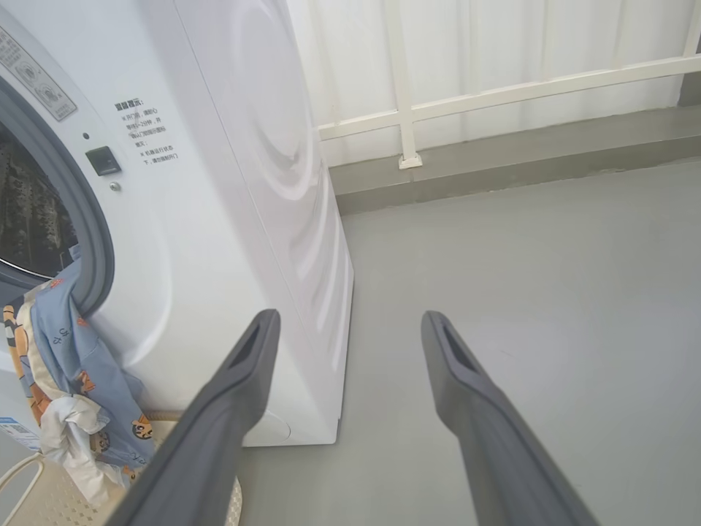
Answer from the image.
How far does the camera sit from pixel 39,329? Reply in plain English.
38cm from the camera.
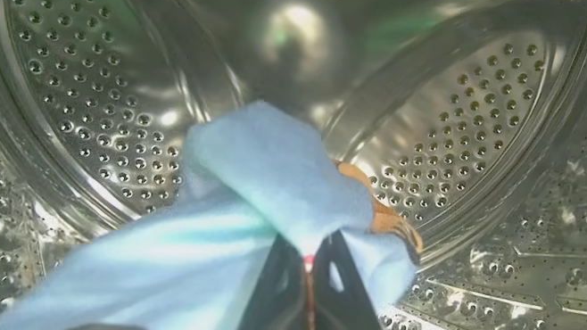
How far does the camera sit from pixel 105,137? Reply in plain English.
40cm from the camera.
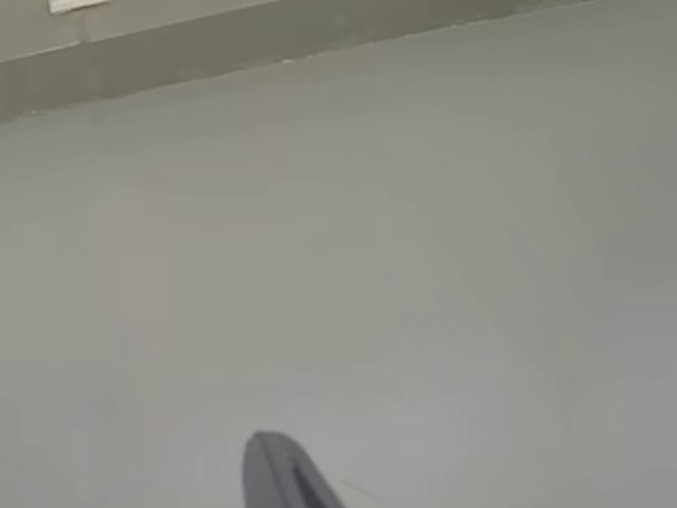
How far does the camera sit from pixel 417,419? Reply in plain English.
56cm from the camera.
